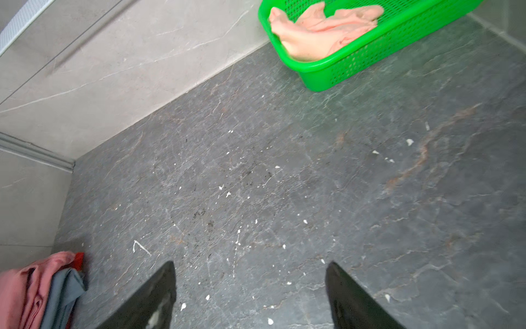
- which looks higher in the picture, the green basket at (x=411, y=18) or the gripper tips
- the green basket at (x=411, y=18)
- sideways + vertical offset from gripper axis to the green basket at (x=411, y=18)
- 24.4 cm right and 14.6 cm up
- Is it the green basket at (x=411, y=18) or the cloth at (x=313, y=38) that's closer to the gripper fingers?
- the cloth
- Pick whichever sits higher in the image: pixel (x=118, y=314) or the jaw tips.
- the jaw tips
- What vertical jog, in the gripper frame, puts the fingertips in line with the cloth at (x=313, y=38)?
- 12.5 cm up
